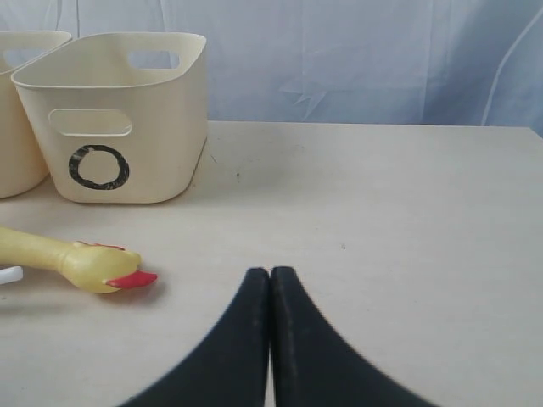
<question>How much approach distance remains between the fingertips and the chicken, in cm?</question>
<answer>20</answer>
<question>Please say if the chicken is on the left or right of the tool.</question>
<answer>left</answer>
